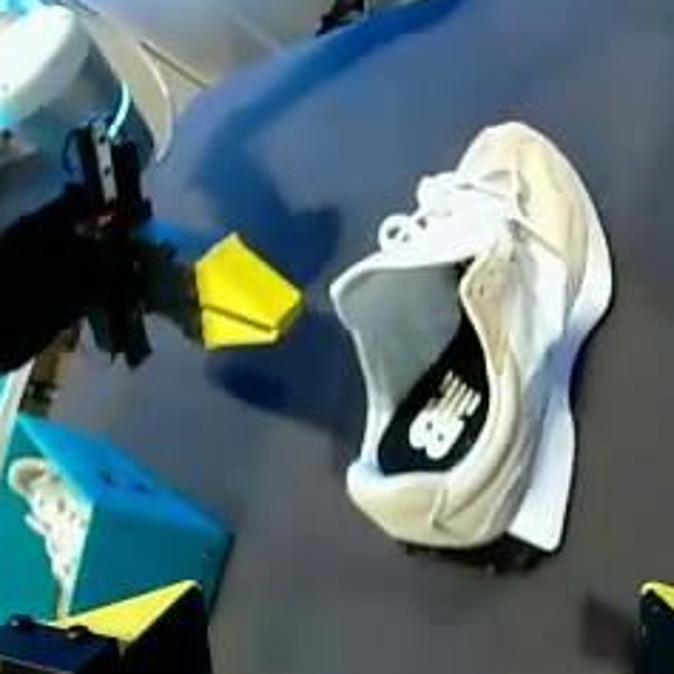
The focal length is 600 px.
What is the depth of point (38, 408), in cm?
158.4
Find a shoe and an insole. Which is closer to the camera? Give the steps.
Shoe: pixel (482, 294), depth ≈ 27.8 cm
Insole: pixel (439, 422), depth ≈ 31.7 cm
Comparison: 27.8 < 31.7
Closer to the camera: shoe
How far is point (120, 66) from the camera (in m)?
1.80
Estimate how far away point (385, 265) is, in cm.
28.4
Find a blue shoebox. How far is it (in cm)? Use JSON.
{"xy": [149, 538], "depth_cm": 44.3}
